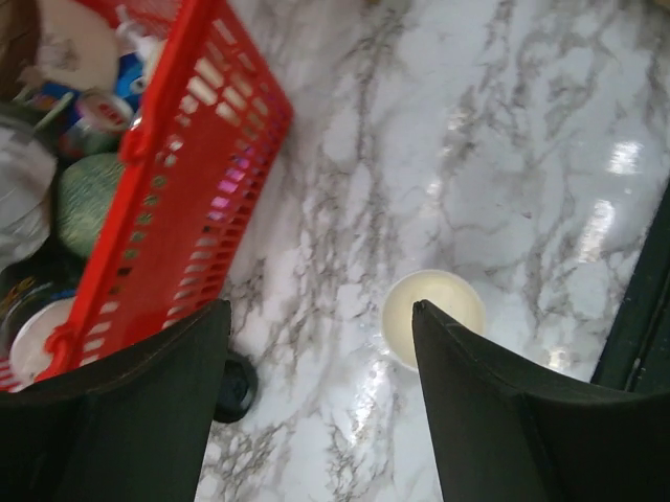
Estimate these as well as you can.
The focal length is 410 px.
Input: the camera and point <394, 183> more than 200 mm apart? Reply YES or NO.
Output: YES
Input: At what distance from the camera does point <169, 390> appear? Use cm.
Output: Approx. 9.3 cm
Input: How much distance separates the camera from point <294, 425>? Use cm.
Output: Approx. 48.9 cm
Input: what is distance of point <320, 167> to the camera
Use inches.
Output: Approx. 19.4 in
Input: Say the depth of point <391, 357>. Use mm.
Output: Approx. 460 mm
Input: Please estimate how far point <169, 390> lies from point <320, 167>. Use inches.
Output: Approx. 16.6 in
